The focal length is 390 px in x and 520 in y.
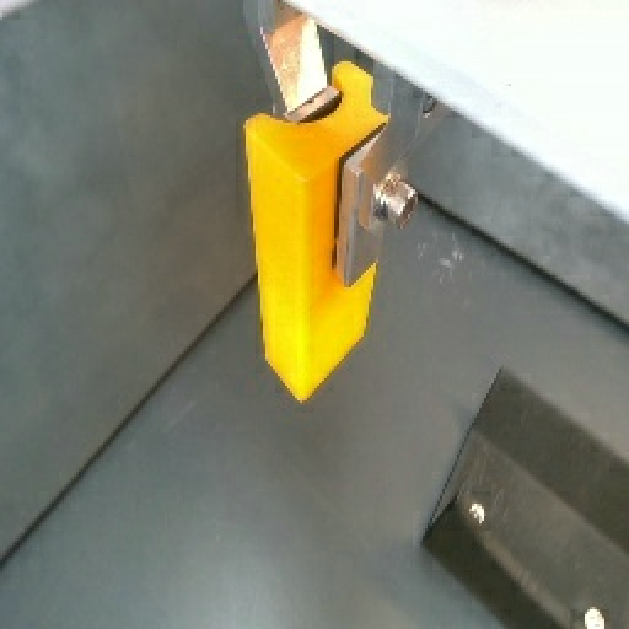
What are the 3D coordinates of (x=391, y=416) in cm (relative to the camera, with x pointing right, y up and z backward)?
(6.6, -5.8, -30.0)

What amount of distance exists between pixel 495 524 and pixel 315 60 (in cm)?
24.5

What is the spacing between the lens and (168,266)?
0.309 metres

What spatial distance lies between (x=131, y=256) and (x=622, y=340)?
1.347 ft

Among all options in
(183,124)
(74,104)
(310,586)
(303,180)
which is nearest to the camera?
(303,180)

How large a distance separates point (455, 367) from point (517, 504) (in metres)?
0.089

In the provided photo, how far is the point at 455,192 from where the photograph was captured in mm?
386

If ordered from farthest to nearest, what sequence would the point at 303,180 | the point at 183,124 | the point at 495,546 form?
the point at 183,124 > the point at 495,546 > the point at 303,180

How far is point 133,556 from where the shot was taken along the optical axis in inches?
10.07

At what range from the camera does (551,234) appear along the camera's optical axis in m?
0.348

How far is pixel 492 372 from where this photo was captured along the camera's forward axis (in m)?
0.316

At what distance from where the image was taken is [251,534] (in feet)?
0.859

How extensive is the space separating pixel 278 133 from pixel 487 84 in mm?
74

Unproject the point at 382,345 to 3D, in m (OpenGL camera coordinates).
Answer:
(0.064, -0.018, -0.328)

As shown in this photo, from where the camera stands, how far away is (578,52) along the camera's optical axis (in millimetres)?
64

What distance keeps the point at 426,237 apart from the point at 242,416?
0.224 meters

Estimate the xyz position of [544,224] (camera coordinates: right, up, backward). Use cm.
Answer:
(21.8, 6.4, -35.0)

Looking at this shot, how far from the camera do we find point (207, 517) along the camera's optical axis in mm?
267

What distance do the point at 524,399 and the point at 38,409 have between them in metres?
0.336

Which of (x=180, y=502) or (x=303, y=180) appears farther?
(x=180, y=502)

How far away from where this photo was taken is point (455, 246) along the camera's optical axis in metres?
0.378

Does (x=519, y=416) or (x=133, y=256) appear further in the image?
(x=133, y=256)

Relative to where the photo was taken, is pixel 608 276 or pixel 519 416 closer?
pixel 519 416
